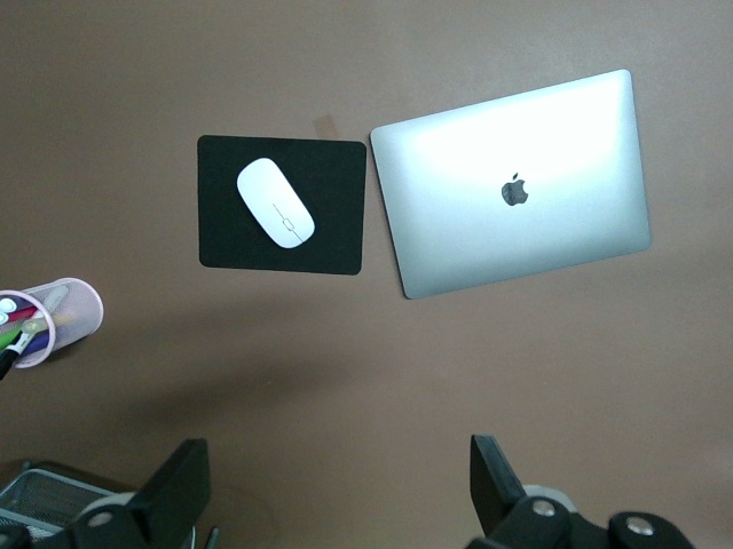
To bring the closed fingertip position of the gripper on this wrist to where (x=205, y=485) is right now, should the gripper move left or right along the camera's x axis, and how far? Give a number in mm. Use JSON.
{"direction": "left", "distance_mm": 45}

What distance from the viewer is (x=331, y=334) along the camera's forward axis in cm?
57.5

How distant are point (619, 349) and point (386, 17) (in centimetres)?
49.3

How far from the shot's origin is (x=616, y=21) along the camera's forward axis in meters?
0.49

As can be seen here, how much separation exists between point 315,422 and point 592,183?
0.46 meters

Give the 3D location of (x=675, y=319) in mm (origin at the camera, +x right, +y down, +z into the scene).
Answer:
(382, 50, 551)

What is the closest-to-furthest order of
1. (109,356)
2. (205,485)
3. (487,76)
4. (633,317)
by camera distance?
(205,485)
(487,76)
(633,317)
(109,356)

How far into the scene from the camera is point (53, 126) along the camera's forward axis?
21.39 inches

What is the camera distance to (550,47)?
0.50 meters

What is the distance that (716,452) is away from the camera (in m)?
0.58

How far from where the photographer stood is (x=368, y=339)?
57.4 centimetres

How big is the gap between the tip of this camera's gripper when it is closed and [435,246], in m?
0.40

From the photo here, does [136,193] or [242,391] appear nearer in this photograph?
[136,193]

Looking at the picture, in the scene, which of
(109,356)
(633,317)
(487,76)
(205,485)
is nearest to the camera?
(205,485)

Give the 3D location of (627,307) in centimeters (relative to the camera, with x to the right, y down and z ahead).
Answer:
(32.1, 3.5, 55.1)

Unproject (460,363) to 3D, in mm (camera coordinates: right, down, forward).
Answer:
(117, 108, 574)

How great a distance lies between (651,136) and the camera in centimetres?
51.3

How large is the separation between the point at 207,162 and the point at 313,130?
0.14 metres

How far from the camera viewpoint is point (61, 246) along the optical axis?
1.872 feet

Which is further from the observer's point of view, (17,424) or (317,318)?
(17,424)

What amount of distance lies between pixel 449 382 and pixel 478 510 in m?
0.45

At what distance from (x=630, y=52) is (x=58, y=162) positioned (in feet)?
2.28

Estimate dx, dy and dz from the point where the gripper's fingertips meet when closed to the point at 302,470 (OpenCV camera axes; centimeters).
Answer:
(-8.3, 20.3, 44.8)

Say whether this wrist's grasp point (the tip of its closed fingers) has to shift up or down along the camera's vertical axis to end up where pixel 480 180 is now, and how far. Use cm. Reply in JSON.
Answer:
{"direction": "up", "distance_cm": 18.0}

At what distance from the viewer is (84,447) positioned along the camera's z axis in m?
0.62

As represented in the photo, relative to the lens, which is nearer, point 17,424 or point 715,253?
point 715,253

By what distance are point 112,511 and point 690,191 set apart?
24.73 inches
